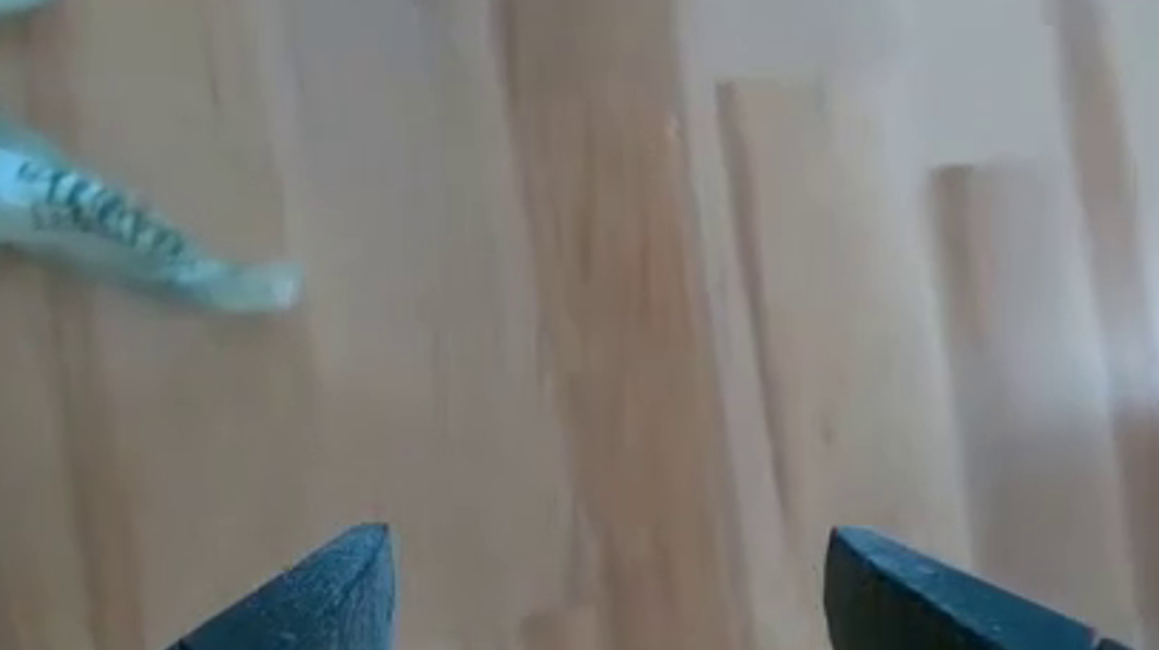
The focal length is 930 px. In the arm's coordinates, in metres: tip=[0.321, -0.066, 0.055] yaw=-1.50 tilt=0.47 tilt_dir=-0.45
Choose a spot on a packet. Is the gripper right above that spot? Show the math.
Packet: at (24, 202)
Going straight down, the gripper lands at: (495, 517)
Offset right in the picture: about -0.078 m
Offset up in the picture: about 0.051 m
Picture right, in the arm's axes = (cos(yaw), sin(yaw)) = (cos(-1.50), sin(-1.50)) = (0.071, -0.997)
Picture up, in the arm's axes = (-sin(yaw), cos(yaw)) = (0.997, 0.071)
Move = offset right * picture right + offset up * picture up = -0.078 * (0.071, -0.997) + 0.051 * (0.997, 0.071) = (0.045, 0.081) m
Target = tip + move = (0.321, -0.066) + (0.045, 0.081) = (0.366, 0.015) m
Distance to move = sqrt(0.045^2 + 0.081^2) = 0.093 m
Lined up (within 0.02 m)? 0.093 >= 0.02, so no
